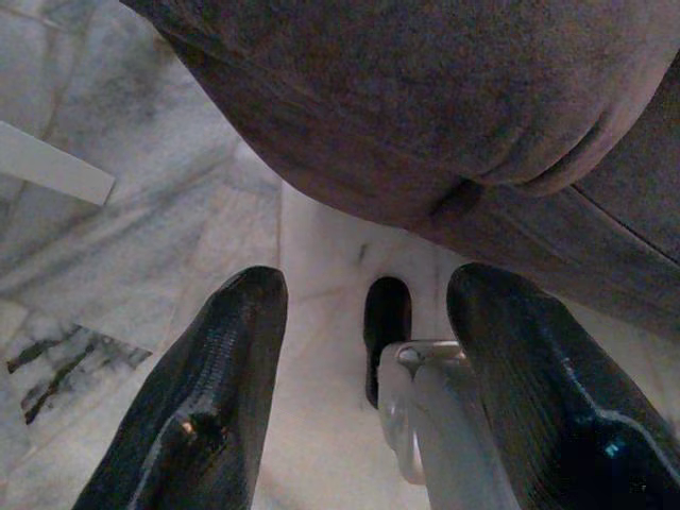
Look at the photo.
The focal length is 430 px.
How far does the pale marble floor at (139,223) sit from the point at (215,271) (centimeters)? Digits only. 14.1
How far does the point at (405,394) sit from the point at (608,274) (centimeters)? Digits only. 16.5
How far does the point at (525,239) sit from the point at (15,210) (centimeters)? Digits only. 74.3
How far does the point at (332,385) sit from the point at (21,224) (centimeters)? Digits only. 54.4
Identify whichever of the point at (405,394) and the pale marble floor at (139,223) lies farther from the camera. pale marble floor at (139,223)
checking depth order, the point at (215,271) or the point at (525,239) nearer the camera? point at (525,239)
